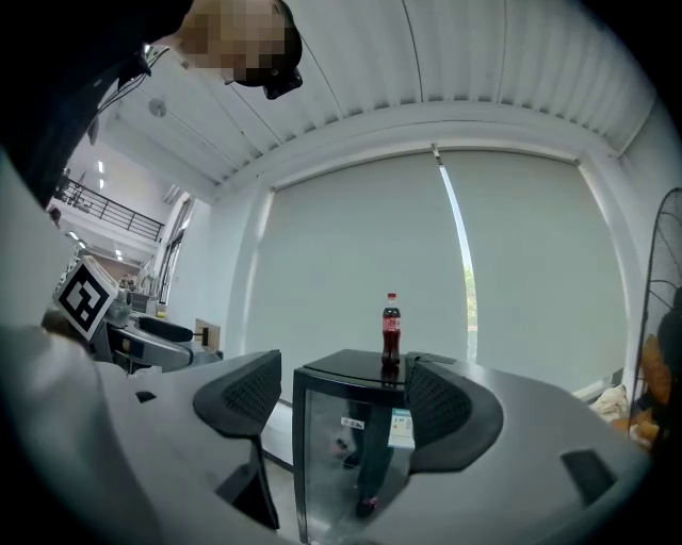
Depth estimate for the point at (431, 279), please. Use cm.

84.5 cm

Is the point at (297, 363) or the point at (263, 192) the nearer one?

The point at (297, 363)

Depth estimate for the point at (350, 266), please. Use cm.

104.9 cm

How far is the point at (342, 295) from me, looking through this camera? Use cm.

102.0 cm

